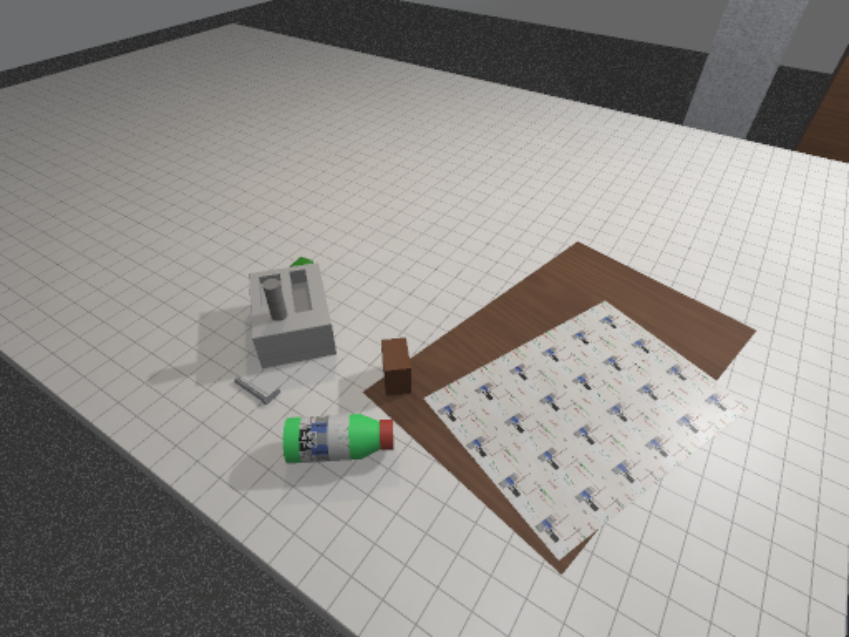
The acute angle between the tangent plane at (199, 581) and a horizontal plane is 0 deg.
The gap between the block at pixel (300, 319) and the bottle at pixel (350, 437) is 10.0 cm.
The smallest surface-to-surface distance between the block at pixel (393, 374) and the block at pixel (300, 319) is 5.9 cm.
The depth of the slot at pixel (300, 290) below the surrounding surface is 2.1 cm.
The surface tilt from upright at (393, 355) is 90 deg.
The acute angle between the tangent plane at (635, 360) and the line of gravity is 90 deg.
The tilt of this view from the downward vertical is 46 deg.
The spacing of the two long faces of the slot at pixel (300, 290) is 2.0 cm.
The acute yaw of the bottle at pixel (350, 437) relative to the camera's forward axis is 85 deg.
